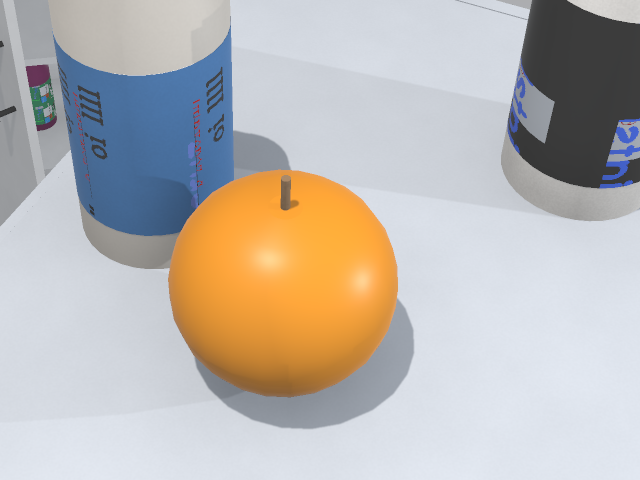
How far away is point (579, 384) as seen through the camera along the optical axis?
33.7 centimetres

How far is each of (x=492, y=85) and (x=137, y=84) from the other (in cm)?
16.8

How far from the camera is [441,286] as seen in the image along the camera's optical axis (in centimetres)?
36.1

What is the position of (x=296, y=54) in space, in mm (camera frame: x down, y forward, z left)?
(-70, 441, 9)

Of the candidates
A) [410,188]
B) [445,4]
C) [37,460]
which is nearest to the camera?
[37,460]

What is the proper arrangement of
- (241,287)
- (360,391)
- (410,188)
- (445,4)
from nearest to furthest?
(241,287), (360,391), (410,188), (445,4)

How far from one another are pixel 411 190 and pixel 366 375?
80mm

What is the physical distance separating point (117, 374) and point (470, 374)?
0.102 metres

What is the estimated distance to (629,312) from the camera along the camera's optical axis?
35.7cm

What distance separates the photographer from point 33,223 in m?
0.373

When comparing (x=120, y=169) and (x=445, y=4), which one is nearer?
(x=120, y=169)

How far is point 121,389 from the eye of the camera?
32.9 centimetres

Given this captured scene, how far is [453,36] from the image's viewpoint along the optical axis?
1.485 ft

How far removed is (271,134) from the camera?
40.8 cm

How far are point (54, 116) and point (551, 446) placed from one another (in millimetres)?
2035

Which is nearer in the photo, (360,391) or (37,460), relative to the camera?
(37,460)

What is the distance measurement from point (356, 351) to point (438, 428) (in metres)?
0.039

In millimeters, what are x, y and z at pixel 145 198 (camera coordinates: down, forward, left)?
(-12, 339, 51)

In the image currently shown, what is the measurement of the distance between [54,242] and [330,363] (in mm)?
114

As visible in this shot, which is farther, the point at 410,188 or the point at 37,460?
the point at 410,188

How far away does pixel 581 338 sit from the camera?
34.9cm

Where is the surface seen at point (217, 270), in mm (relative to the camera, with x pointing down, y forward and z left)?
(8, 294, 26)

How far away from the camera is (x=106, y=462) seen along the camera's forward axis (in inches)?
12.29
